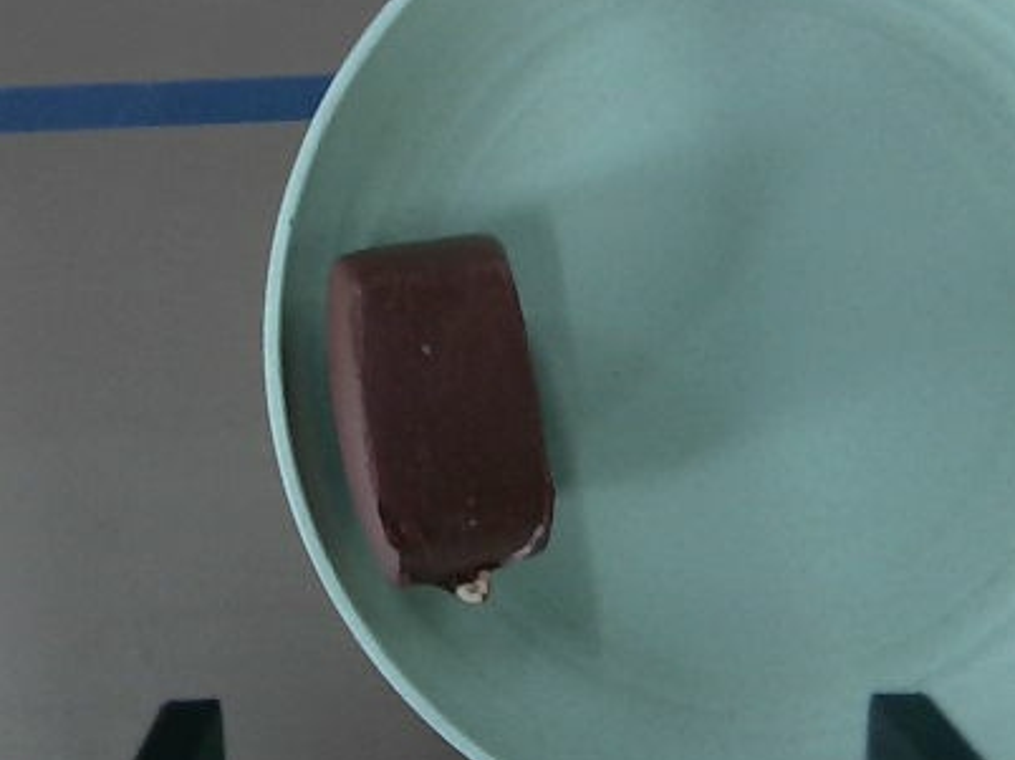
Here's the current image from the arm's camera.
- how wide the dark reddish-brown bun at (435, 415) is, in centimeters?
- Around 3.7 cm, I'd say.
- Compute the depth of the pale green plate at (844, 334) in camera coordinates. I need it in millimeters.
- It's roughly 247 mm from the lens.
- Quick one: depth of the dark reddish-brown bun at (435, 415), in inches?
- Around 8.3 in.
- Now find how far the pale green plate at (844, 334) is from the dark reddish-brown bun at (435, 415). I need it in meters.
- They're about 0.095 m apart.
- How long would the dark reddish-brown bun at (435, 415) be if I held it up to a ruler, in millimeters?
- Maybe 67 mm.
